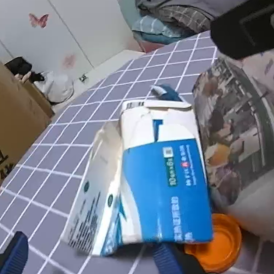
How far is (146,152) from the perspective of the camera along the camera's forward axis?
126mm

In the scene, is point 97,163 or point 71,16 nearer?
point 97,163

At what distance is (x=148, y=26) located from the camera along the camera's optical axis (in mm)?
1356

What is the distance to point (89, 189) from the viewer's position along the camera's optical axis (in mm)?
135

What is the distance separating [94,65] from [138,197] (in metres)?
1.517

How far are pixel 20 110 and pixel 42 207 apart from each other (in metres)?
0.678

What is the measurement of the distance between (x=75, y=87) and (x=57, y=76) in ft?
0.464

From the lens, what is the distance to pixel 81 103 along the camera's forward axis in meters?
0.323

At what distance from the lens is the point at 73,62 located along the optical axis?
1.433m

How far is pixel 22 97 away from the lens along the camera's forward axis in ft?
2.800

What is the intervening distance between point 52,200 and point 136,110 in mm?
116

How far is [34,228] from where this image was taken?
175mm

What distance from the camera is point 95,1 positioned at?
1.306m

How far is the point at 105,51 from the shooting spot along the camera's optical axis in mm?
1491

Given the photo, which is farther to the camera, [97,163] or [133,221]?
[97,163]

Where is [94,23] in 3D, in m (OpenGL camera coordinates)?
(-0.242, 0.771, -1.372)

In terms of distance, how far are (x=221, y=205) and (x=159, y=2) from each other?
133.0 centimetres

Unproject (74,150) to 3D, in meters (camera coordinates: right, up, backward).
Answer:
(-0.067, -0.014, -0.239)

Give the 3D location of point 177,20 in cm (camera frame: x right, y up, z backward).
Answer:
(22.9, 59.0, -102.8)

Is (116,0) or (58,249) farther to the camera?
(116,0)

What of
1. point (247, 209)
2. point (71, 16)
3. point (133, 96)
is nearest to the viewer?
point (247, 209)

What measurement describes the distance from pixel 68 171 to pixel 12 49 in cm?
135.9

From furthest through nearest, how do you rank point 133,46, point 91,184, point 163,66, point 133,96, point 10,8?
point 133,46 > point 10,8 > point 163,66 > point 133,96 > point 91,184
